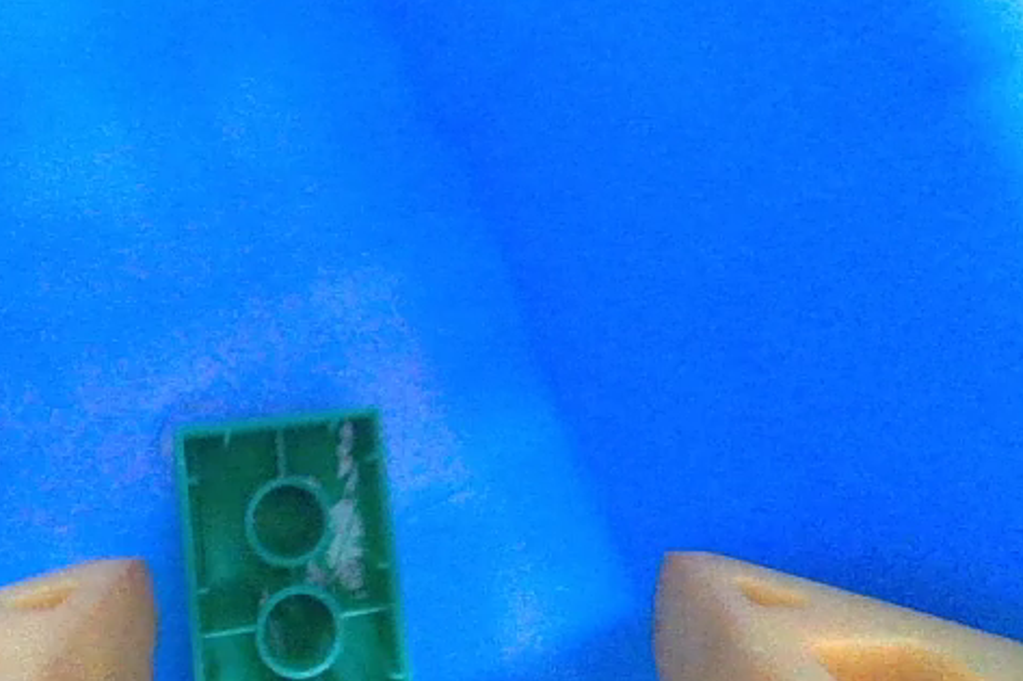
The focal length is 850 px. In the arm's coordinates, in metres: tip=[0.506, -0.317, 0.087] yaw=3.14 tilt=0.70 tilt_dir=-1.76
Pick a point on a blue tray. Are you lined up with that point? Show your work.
Blue tray: pixel (660, 197)
Spot straight below the gripper: (361, 573)
Offset right in the picture ~ 0.032 m
Offset up in the picture ~ 0.047 m
Picture right, in the arm's axes = (cos(yaw), sin(yaw)) = (cos(3.14), sin(3.14)) = (-1.000, 0.002)
Picture up, in the arm's axes = (-sin(yaw), cos(yaw)) = (-0.002, -1.000)
Move = offset right * picture right + offset up * picture up = 0.032 * (-1.000, 0.002) + 0.047 * (-0.002, -1.000) = (-0.032, -0.047) m
Target = tip + move = (0.506, -0.317) + (-0.032, -0.047) = (0.474, -0.364) m
Length of the move = sqrt((-0.032)**2 + (-0.047)**2) = 0.057 m
Lined up (within 0.02 m)? 0.057 >= 0.02, so no
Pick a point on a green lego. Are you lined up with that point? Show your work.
Green lego: pixel (297, 632)
Spot straight below the gripper: (361, 573)
Offset right in the picture ~ -0.010 m
Offset up in the picture ~ -0.008 m
Picture right, in the arm's axes = (cos(yaw), sin(yaw)) = (cos(3.14), sin(3.14)) = (-1.000, 0.002)
Picture up, in the arm's axes = (-sin(yaw), cos(yaw)) = (-0.002, -1.000)
Move = offset right * picture right + offset up * picture up = -0.010 * (-1.000, 0.002) + (-0.008) * (-0.002, -1.000) = (0.010, 0.008) m
Target = tip + move = (0.506, -0.317) + (0.010, 0.008) = (0.516, -0.309) m
Length of the move = sqrt(0.010**2 + 0.008**2) = 0.013 m
Lined up (within 0.02 m)? 0.013 < 0.02, so yes
